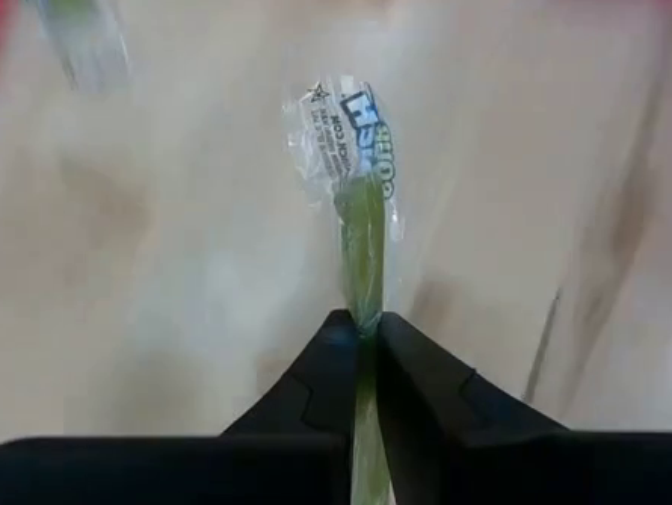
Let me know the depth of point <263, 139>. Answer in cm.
16.5 cm
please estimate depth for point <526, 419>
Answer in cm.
6.3 cm
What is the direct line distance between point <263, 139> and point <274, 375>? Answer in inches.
3.0 in
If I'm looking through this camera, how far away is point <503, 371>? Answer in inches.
6.3 in
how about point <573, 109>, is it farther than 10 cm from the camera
yes
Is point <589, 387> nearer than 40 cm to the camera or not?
yes
